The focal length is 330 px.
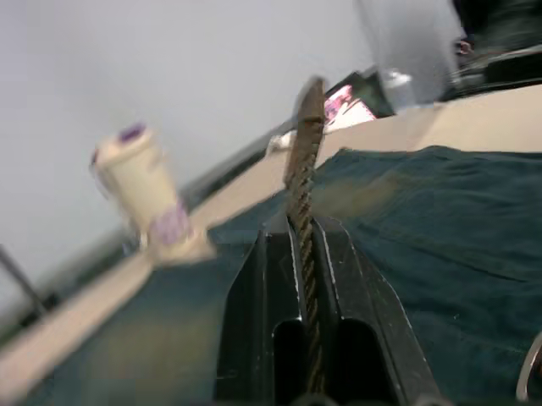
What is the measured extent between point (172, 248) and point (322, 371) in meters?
0.389

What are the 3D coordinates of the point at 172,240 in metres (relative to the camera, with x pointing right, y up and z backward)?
(-0.124, -0.050, -0.423)

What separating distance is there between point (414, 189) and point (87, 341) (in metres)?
0.404

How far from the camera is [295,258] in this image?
6.8cm

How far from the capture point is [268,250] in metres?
0.070

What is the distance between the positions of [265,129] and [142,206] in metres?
0.515

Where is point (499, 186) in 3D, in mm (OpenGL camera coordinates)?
(196, 13, -277)

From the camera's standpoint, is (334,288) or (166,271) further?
(166,271)

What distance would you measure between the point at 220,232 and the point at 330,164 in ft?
0.622

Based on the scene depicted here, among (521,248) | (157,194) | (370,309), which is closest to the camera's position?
(370,309)

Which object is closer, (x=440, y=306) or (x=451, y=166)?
(x=440, y=306)

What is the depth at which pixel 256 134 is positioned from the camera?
2.764 feet

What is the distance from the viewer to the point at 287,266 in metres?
0.066

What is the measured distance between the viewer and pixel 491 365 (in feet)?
0.521

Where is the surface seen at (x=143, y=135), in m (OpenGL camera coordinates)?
(-0.156, 0.081, -0.408)

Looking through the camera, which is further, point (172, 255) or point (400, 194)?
point (172, 255)

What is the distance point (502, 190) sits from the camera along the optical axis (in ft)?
0.889

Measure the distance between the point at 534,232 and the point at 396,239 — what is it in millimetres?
93

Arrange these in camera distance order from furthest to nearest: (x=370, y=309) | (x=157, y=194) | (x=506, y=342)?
(x=157, y=194), (x=506, y=342), (x=370, y=309)

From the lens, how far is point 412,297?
0.218 metres

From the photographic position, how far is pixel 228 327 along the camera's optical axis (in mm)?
60

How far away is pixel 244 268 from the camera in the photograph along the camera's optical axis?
0.229 feet

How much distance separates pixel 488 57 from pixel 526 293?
95.4cm
